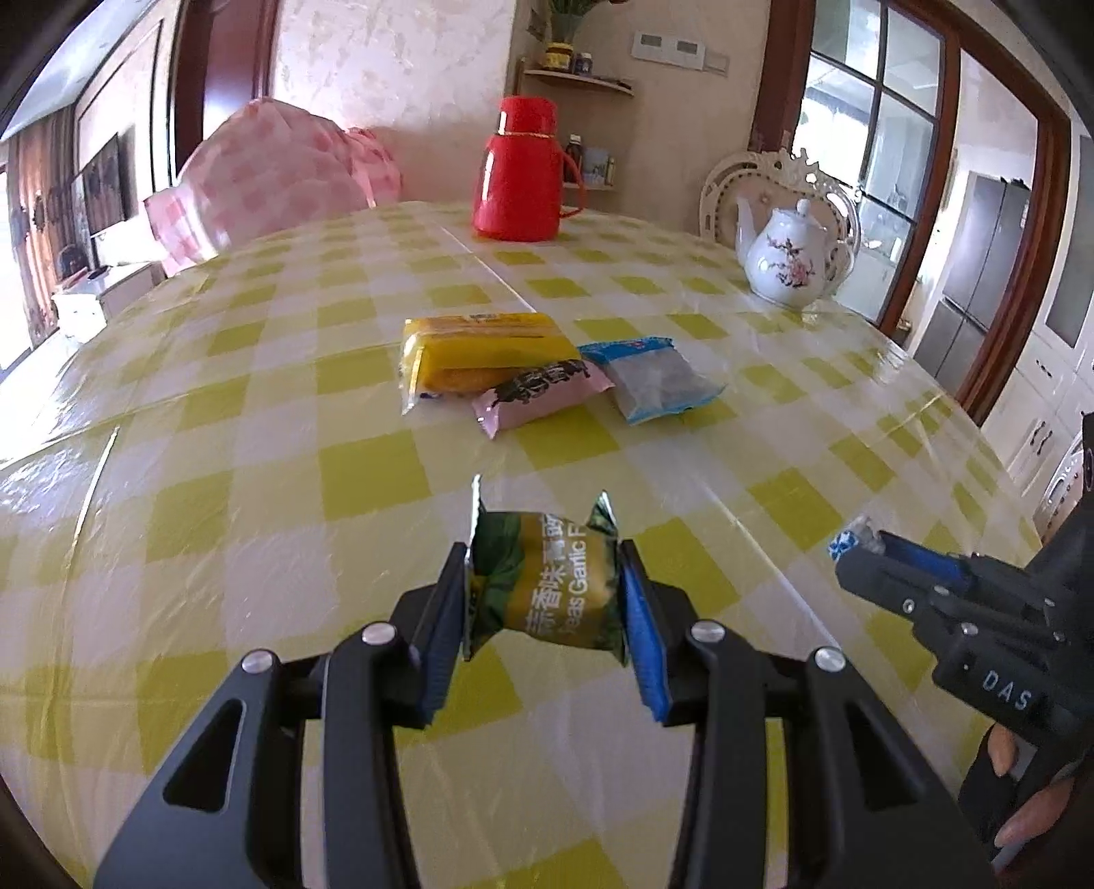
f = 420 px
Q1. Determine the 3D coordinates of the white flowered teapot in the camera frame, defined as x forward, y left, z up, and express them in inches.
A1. (18.3, -13.3, 10.5)

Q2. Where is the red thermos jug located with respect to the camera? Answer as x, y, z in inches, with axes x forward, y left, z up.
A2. (20.0, 1.2, 15.7)

